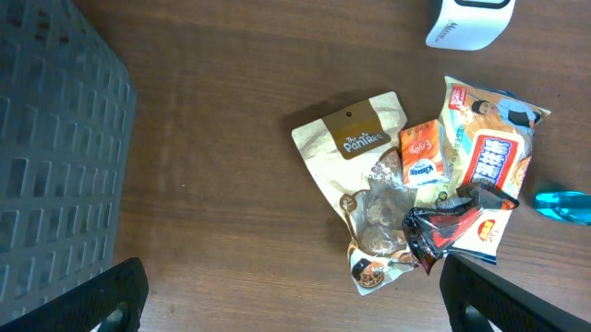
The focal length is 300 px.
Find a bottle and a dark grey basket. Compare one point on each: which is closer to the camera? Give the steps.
Bottle: pixel (565, 206), depth ≈ 36.7 cm
Dark grey basket: pixel (66, 88), depth ≈ 25.1 cm
Depths: 25.1 < 36.7
Answer: dark grey basket
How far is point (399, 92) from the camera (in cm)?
41.6
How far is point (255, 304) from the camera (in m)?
0.38
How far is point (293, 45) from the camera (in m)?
0.42
